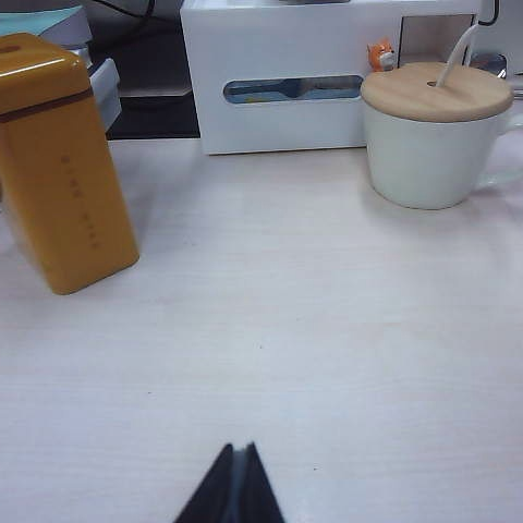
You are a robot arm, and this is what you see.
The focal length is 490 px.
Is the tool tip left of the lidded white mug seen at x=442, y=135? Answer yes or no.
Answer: yes
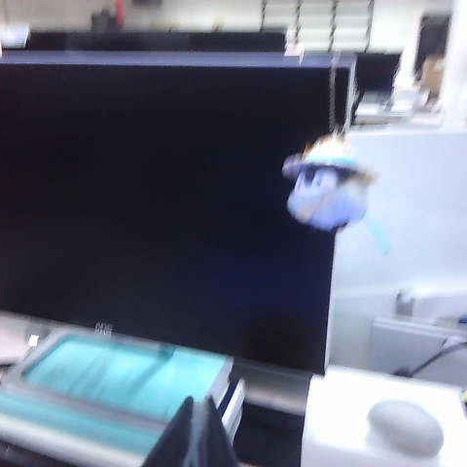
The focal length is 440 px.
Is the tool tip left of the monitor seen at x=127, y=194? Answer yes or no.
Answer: no
